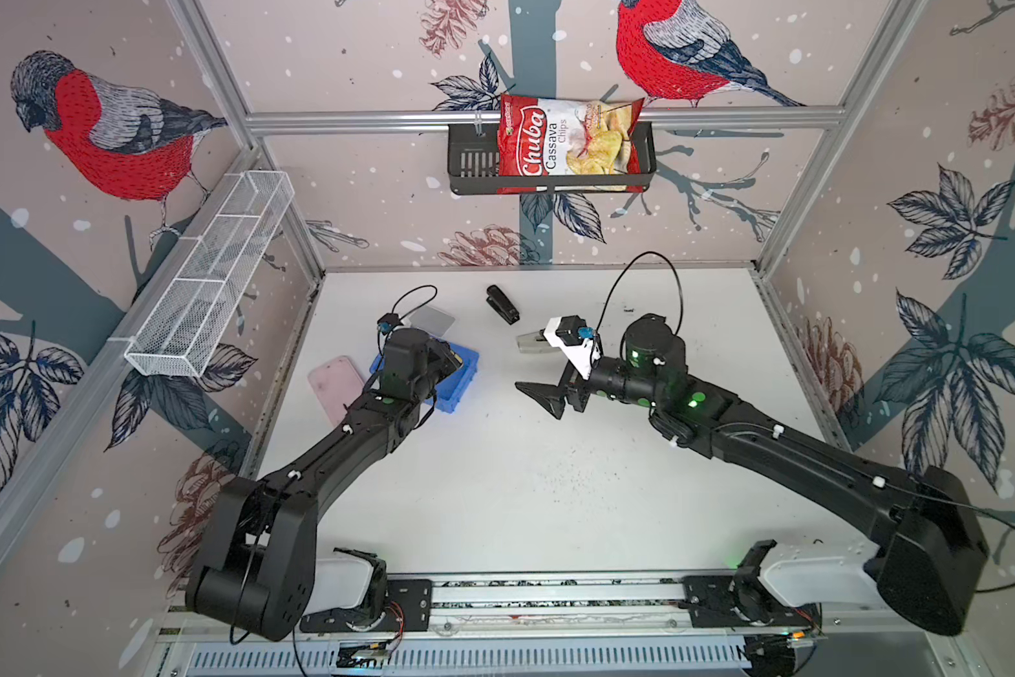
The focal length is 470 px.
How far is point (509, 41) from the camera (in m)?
0.870
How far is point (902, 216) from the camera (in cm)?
81.4
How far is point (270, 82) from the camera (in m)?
0.904
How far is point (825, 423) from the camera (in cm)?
97.8
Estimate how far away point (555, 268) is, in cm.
127.2
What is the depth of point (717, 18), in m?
0.841
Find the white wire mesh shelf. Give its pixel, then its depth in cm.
(176, 337), 70.7 cm
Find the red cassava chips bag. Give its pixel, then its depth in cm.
(536, 136), 89.0 cm
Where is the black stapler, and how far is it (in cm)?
(508, 312), 110.3 cm
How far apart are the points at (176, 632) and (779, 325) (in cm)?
132.9
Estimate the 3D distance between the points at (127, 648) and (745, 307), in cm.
132.7
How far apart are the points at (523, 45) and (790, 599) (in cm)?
96.9
